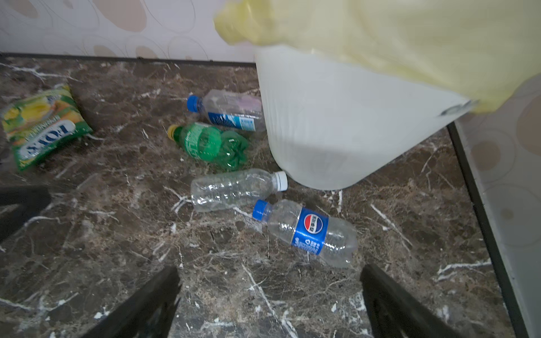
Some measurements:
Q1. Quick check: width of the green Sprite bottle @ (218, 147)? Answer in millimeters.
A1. Something like 57 millimeters.

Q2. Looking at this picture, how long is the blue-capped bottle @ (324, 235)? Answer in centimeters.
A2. around 15.5 centimeters

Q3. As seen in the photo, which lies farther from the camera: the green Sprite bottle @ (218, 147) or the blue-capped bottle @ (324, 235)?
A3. Looks like the green Sprite bottle.

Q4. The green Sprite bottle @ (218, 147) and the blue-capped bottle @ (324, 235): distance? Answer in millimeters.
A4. I get 207 millimeters.

